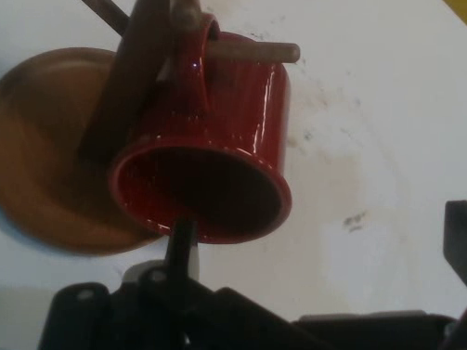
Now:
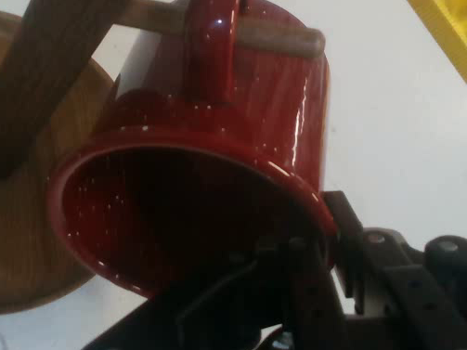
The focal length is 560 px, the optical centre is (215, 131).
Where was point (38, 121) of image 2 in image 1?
[127, 123]
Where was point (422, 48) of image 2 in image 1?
[440, 21]
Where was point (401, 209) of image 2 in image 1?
[422, 162]
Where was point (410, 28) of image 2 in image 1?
[427, 4]
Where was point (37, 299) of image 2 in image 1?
[139, 242]
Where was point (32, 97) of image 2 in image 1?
[122, 108]
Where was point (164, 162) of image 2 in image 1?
hidden
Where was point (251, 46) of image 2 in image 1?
[253, 62]
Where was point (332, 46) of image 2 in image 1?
[353, 32]
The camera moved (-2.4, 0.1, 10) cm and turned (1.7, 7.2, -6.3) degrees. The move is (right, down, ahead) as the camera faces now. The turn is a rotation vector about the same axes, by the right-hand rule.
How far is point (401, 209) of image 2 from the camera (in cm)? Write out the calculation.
Same point in image 1: (422, 162)
Lens distortion: small
Corrected for the turn = (422, 162) rotated by (-1.7, -7.2, 6.3) degrees = (340, 195)
Shift in x = 340 − 401 = -61 px
Pixels from centre = 340 − 215 = 125 px
Depth = (focal length × move right − pixels from centre × move ahead) / shift = (560 × (-2.4) − 125 × 10) / (-61) = (-1344 − 1250) / (-61) = -2594 / (-61) = 42.5 cm
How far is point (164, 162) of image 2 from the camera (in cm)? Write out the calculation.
Same point in image 1: hidden, so can't triangulate
Depth ≈ 23.0 cm
